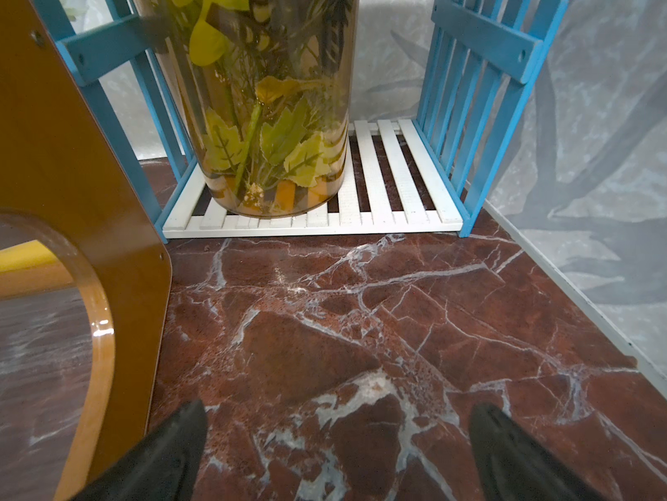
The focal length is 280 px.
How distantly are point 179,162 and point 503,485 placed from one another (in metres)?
0.338

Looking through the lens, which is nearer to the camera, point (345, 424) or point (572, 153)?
point (345, 424)

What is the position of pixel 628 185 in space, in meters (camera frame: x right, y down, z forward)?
(0.249, -0.051, 0.234)

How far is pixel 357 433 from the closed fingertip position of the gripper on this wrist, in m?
0.083

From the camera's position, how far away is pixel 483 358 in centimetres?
19.2

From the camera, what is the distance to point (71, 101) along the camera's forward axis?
0.478 ft

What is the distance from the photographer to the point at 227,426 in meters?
0.164

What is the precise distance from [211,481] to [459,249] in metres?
0.242

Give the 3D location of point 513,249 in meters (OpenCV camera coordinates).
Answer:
(0.169, -0.001, 0.262)

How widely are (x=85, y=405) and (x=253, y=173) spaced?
0.595 feet

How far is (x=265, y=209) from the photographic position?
0.862 ft

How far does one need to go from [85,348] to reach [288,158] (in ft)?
0.645

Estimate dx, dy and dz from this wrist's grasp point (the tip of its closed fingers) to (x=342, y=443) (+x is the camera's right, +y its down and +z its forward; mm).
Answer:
(4, 51, 63)

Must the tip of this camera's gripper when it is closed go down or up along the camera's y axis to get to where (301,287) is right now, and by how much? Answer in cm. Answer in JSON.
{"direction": "up", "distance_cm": 2.3}

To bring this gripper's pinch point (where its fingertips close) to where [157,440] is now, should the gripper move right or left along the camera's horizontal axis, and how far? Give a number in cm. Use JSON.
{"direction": "left", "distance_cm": 4.8}

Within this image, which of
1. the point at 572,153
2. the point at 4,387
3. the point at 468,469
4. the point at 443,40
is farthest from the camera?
the point at 443,40

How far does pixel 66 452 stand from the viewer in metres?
0.153

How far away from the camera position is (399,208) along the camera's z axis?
0.278 m

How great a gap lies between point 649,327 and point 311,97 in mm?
332

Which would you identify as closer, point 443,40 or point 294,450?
point 294,450

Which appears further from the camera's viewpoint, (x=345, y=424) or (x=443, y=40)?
(x=443, y=40)

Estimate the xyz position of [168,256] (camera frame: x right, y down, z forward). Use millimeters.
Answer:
(-135, 4, 231)

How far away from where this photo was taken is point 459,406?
6.73 inches

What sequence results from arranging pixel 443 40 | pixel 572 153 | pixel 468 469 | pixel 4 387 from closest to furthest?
pixel 468 469
pixel 4 387
pixel 572 153
pixel 443 40

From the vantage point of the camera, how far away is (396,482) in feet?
0.480

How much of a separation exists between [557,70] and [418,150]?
0.145 metres

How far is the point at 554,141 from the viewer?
288 millimetres
